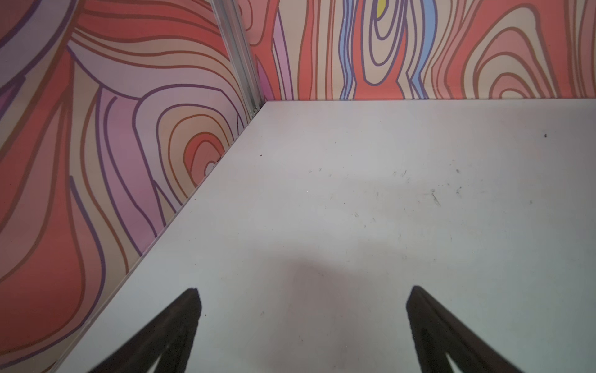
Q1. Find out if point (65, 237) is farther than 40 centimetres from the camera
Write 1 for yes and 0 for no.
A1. 0

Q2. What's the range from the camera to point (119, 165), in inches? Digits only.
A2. 10.5

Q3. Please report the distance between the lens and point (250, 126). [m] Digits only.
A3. 0.399

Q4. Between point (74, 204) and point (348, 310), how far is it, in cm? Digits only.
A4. 30.7

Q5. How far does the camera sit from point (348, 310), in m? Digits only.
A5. 0.172

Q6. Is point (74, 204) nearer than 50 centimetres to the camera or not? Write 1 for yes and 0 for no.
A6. 1

